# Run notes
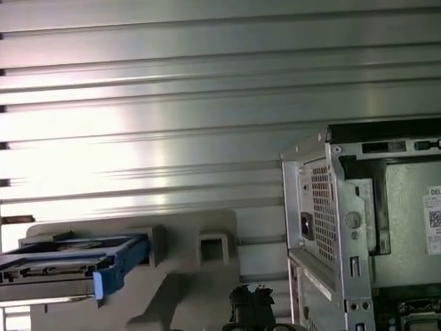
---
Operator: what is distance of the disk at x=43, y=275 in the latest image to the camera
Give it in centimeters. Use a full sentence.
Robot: From the lens, the disk at x=43, y=275 in the latest image is about 22 centimeters away.
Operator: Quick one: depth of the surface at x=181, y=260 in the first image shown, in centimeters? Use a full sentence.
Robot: The distance between the camera and the surface at x=181, y=260 in the first image shown comes out to 37 centimeters.
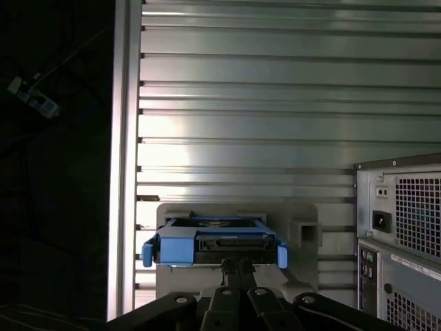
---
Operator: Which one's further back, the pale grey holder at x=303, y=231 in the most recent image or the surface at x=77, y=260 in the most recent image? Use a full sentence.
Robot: Between the pale grey holder at x=303, y=231 in the most recent image and the surface at x=77, y=260 in the most recent image, the more distant from the lens is the surface at x=77, y=260 in the most recent image.
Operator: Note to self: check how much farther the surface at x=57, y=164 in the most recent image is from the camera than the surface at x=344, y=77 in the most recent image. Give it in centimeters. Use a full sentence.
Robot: The surface at x=57, y=164 in the most recent image is more remote from the camera than the surface at x=344, y=77 in the most recent image by 80 centimeters.
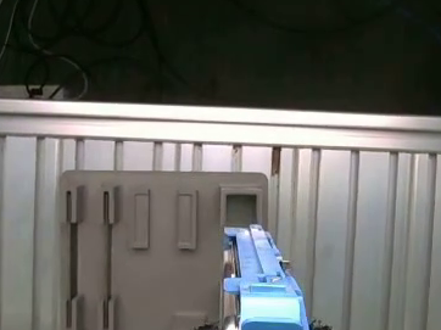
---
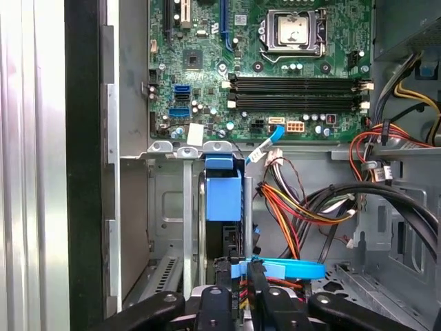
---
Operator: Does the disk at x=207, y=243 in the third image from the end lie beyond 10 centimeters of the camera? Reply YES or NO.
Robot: YES
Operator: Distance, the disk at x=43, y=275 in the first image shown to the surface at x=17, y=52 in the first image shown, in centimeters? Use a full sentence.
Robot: The estimated distance from the surface at x=17, y=52 in the first image shown to the disk at x=43, y=275 in the first image shown is 28 centimeters.
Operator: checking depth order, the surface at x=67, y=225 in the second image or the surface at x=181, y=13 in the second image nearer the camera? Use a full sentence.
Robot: Of the two, the surface at x=67, y=225 in the second image and the surface at x=181, y=13 in the second image, the one nearest the camera is the surface at x=181, y=13 in the second image.
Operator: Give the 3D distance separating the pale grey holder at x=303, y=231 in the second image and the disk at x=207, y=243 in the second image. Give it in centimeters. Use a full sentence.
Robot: The disk at x=207, y=243 in the second image lies at a distance from the pale grey holder at x=303, y=231 in the second image of about 18 centimeters.
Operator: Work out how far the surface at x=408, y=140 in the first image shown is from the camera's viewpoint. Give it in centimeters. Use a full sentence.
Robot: The estimated depth of the surface at x=408, y=140 in the first image shown from the camera is 21 centimeters.
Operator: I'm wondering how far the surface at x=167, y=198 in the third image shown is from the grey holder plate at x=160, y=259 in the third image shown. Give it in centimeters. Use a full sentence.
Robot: The Euclidean distance from the grey holder plate at x=160, y=259 in the third image shown to the surface at x=167, y=198 in the third image shown measures 6 centimeters.
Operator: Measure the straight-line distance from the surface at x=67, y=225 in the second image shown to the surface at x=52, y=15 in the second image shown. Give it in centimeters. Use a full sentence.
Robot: The straight-line distance between the surface at x=67, y=225 in the second image shown and the surface at x=52, y=15 in the second image shown is 94 centimeters.
